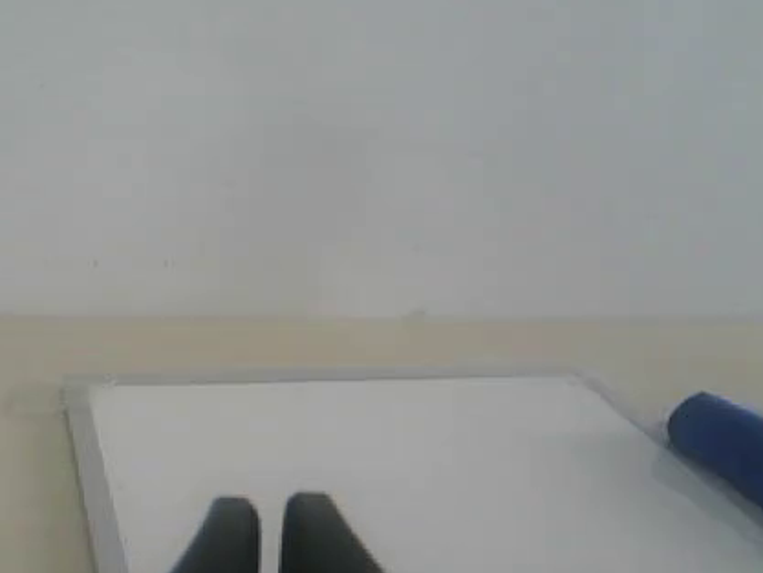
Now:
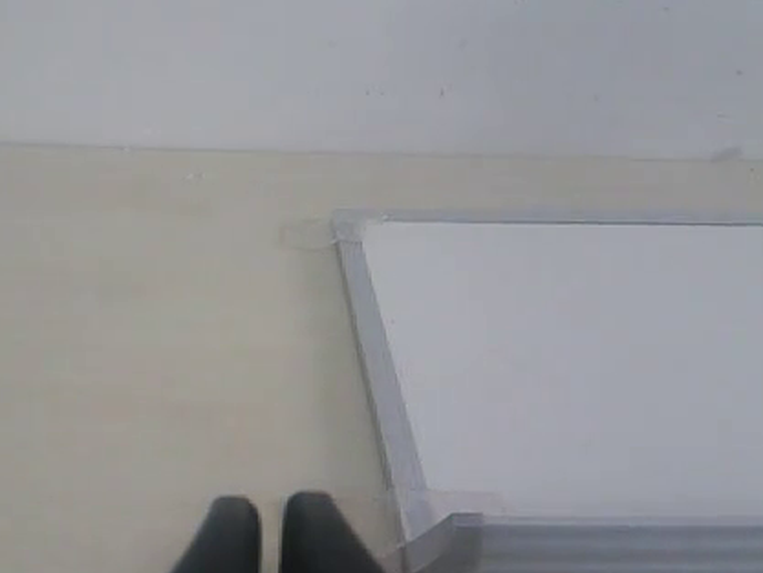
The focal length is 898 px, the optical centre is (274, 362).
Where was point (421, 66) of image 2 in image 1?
[143, 240]
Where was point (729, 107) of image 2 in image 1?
[411, 275]
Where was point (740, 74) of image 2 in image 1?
[416, 248]
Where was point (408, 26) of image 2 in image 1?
[128, 204]
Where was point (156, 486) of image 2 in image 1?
out of view
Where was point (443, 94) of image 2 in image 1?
[166, 264]
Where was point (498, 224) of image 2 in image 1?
[221, 384]
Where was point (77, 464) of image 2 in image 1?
out of view
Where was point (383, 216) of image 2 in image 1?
[111, 381]
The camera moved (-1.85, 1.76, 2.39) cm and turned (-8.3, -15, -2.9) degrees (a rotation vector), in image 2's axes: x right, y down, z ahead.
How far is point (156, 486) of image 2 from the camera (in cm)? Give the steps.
Same point in image 1: out of view, so can't triangulate
Estimated depth ≈ 37.7 cm
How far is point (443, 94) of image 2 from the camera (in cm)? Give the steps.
Same point in image 1: (166, 264)
Lens distortion: small
Corrected for the turn = (166, 264) rotated by (8.3, 15, 2.9) degrees = (412, 128)
Parallax in y = 128 − 94 = 34 px
Pixels from centre = 128 − 362 = -234 px
Depth = (focal length × move down − pixels from centre × move ahead) / parallax = (898 × 1.76 − (-234) × 2.39) / 34 = (1580.48 − (-559.26)) / 34 = 2139.74 / 34 = 62.9 cm
